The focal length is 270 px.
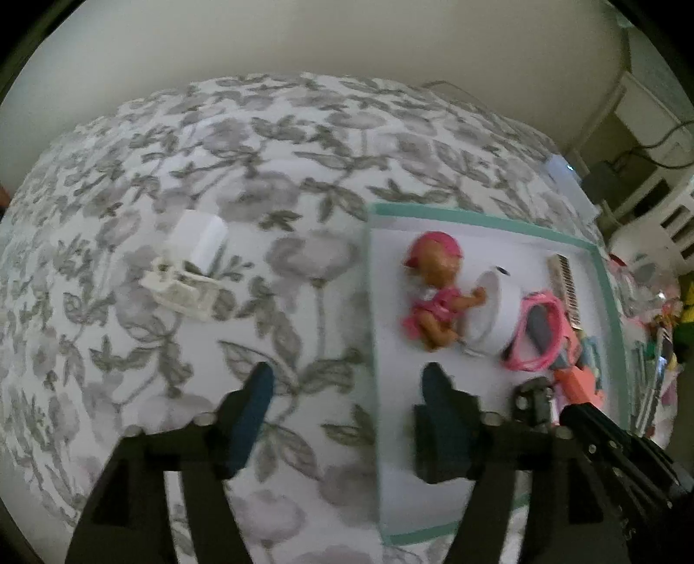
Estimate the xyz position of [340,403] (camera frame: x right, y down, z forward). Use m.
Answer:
(-0.003, 0.068, 0.162)

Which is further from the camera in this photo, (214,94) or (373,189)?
(214,94)

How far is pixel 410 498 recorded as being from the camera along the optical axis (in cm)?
13.9

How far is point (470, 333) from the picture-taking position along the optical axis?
0.535 ft

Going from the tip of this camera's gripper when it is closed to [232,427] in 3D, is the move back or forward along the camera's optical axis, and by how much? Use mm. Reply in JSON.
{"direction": "back", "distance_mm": 61}

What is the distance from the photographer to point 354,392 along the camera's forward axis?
0.165m

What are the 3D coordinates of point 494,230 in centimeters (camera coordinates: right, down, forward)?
(13.2, -6.0, 20.6)

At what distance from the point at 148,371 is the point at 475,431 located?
0.205 m

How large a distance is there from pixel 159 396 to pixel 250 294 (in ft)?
0.341

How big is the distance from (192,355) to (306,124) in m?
0.261

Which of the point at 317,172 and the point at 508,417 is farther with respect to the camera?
the point at 317,172

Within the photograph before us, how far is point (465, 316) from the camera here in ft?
0.564

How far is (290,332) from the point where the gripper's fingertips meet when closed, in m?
0.059

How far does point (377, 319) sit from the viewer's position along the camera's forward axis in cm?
18.1

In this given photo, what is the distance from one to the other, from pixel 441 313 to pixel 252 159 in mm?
222

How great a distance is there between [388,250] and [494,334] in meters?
0.100

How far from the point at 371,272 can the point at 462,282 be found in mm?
74

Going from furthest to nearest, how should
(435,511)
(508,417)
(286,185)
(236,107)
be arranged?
1. (236,107)
2. (286,185)
3. (508,417)
4. (435,511)

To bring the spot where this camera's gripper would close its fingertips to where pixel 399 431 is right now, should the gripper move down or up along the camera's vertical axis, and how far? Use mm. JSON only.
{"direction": "down", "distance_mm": 52}

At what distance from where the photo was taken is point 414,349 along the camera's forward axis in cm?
17.6

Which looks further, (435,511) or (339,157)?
(339,157)

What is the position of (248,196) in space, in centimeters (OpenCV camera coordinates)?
(-8.5, -8.8, 21.0)

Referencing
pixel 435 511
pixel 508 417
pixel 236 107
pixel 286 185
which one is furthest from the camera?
pixel 236 107

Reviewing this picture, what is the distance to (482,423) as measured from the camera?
0.075 metres

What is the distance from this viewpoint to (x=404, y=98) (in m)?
0.301

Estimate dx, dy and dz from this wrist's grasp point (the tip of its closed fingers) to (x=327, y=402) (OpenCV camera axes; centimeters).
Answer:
(-1.2, 3.2, 3.1)

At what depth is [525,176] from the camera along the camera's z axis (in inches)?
10.67
